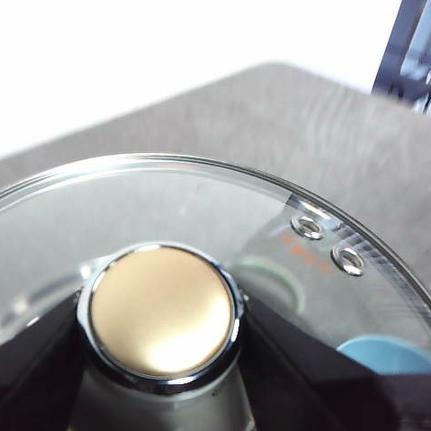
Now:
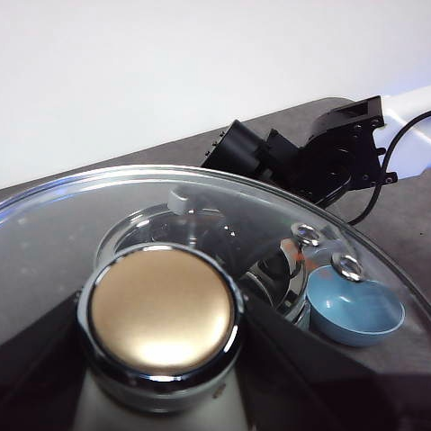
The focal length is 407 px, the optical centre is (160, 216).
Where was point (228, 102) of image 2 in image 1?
[150, 75]
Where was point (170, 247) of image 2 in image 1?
moved
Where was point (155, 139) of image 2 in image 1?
[55, 130]
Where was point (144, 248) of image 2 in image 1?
moved
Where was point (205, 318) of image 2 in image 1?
moved
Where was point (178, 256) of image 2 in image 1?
moved
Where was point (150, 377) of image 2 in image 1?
moved
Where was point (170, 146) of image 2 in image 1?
[78, 139]
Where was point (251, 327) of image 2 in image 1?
on the gripper
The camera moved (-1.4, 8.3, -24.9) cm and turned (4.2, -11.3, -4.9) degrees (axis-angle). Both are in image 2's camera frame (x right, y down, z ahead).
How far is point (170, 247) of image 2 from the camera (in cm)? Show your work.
In image 1: it moved, so can't triangulate
Depth ~ 11.5 cm
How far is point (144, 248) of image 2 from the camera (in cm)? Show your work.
In image 1: it moved, so can't triangulate
Depth ~ 11.5 cm
